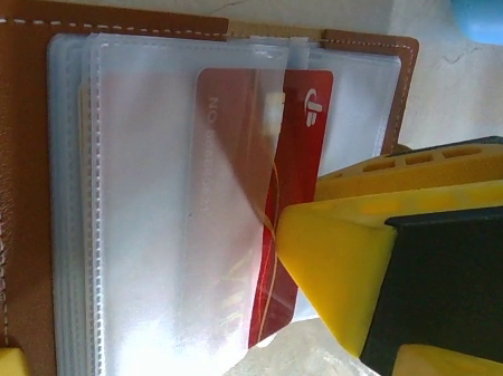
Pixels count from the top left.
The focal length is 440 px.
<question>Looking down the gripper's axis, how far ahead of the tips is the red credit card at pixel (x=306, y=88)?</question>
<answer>Roughly 52 millimeters.</answer>
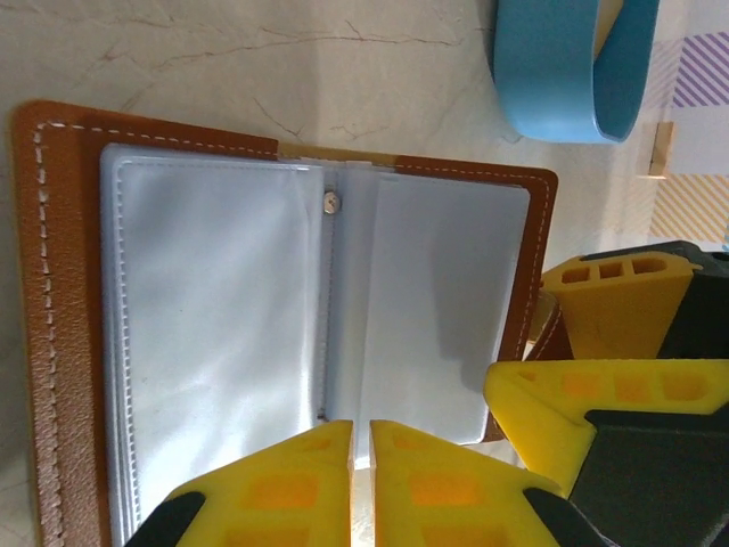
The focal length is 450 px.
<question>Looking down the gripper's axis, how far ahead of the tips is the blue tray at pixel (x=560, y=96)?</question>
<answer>Roughly 124 millimeters.</answer>
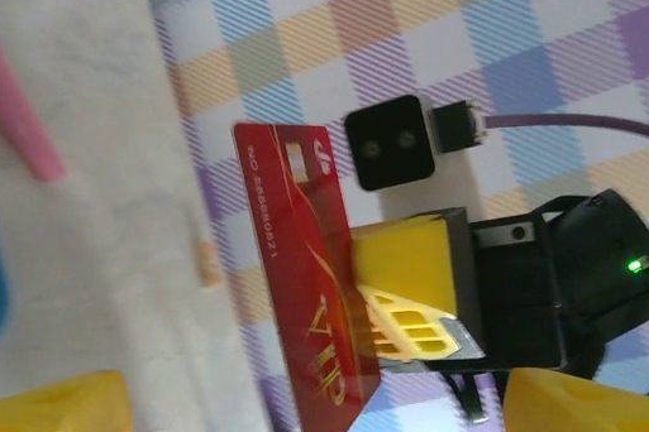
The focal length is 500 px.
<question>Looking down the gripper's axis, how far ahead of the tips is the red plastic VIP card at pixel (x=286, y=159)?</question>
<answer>Roughly 58 millimeters.</answer>
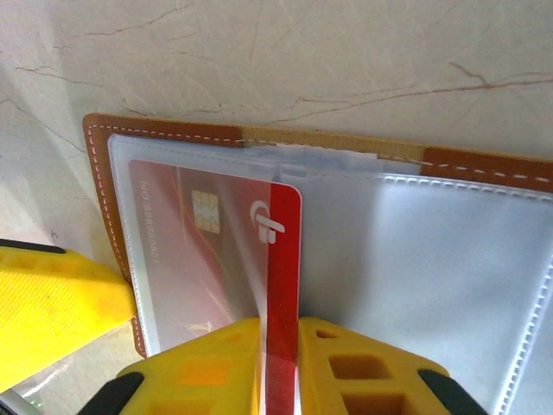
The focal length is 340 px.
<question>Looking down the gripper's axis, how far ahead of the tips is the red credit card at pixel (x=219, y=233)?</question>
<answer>Roughly 14 millimeters.</answer>
